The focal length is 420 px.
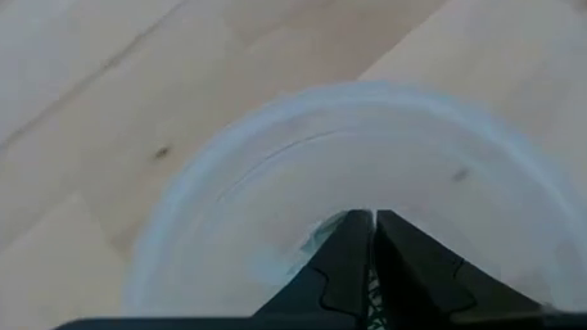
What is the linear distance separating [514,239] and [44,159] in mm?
172

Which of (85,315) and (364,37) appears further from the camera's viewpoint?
(364,37)

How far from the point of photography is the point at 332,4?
0.568 ft

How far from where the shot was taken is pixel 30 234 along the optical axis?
157 millimetres

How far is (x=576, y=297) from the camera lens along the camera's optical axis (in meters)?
0.116

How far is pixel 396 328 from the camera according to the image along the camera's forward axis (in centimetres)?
8.8

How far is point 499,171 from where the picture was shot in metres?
0.131

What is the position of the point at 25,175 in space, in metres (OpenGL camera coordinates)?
(-0.102, -0.004, -0.167)

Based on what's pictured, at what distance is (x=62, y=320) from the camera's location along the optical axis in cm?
14.3

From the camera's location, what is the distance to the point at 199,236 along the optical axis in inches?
5.78

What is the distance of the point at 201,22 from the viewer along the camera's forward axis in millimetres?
182

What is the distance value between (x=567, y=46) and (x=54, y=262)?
7.91 inches

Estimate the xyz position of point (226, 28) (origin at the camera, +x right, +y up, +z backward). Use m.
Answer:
(-0.028, 0.058, -0.178)

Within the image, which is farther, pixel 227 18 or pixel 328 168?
pixel 227 18

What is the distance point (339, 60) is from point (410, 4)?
1.56 inches

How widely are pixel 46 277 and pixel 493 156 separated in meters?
0.157

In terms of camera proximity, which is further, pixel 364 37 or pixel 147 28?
pixel 147 28
